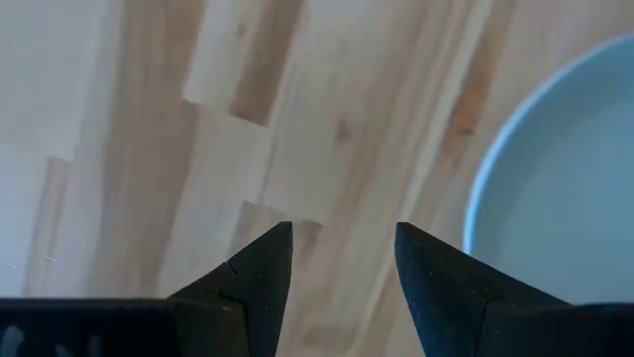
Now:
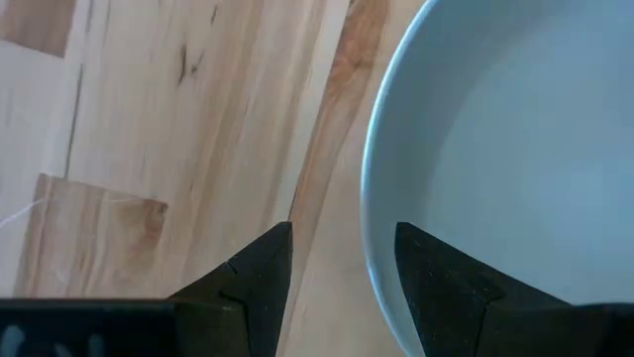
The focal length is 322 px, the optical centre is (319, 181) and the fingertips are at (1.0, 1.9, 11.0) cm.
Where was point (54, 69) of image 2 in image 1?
[260, 135]
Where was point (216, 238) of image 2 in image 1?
[351, 251]
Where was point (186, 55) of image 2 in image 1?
[345, 124]
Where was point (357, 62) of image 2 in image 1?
[461, 131]
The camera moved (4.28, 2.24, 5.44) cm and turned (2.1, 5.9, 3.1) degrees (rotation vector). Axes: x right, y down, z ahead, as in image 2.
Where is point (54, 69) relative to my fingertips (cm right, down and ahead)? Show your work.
Same point in image 1: (260, 135)
Lens distortion: small
Without the rotation = (260, 135) rotated by (-2.1, -5.9, -3.1) degrees = (223, 150)
Parallax in x = 223 - 54 = 169 px
Pixels from centre = 223 - 319 = -96 px
Depth = (focal length · move right - pixels from centre · move ahead) / parallax = (322 · 4.28 - (-96) · 5.44) / 169 = (1378.16 - (-522.24)) / 169 = 1900.4 / 169 = 11.2 cm
Right of the camera = (x - centre x) · depth / focal length = (54 - 319) · 11.2 / 322 = -9.2 cm
Down from the camera = (y - centre y) · depth / focal length = (69 - 181) · 11.2 / 322 = -3.9 cm
Offset = (right, down, depth) - fingertips = (-9.2, -3.9, 11.2) - (1.0, 1.9, 11.0) = (-10.2, -5.8, 0.2) cm
Would closing now pinch that exact spot? no
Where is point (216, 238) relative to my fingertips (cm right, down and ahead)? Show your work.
Same point in image 1: (351, 251)
Lens distortion: small
Without the rotation = (351, 251) rotated by (-2.1, -5.9, -3.1) degrees = (322, 262)
Parallax in x = 322 - 216 = 106 px
Pixels from centre = 322 - 319 = 3 px
Depth = (focal length · move right - pixels from centre · move ahead) / parallax = (322 · 4.28 - 3 · 5.44) / 106 = (1378.16 - 16.32) / 106 = 1361.84 / 106 = 12.8 cm
Right of the camera = (x - centre x) · depth / focal length = (216 - 319) · 12.8 / 322 = -4.1 cm
Down from the camera = (y - centre y) · depth / focal length = (238 - 181) · 12.8 / 322 = 2.3 cm
Offset = (right, down, depth) - fingertips = (-4.1, 2.3, 12.8) - (1.0, 1.9, 11.0) = (-5.1, 0.4, 1.8) cm
Would closing now pinch that exact spot? no
